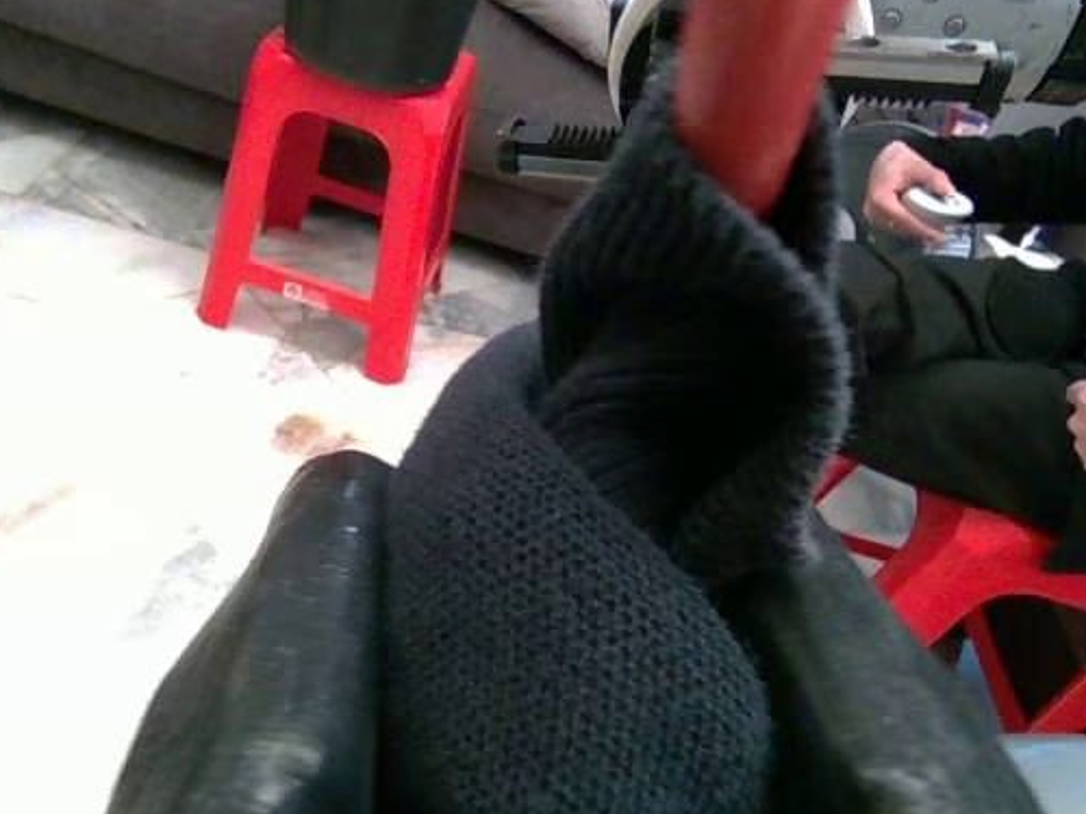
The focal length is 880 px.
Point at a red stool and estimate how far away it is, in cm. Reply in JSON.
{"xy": [292, 107], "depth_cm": 119.6}
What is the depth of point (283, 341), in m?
1.381
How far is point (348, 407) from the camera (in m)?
1.324
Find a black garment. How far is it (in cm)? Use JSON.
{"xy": [971, 350], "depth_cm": 85.1}
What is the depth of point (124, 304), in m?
1.334
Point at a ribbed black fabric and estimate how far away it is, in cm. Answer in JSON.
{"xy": [576, 726], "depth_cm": 5.5}
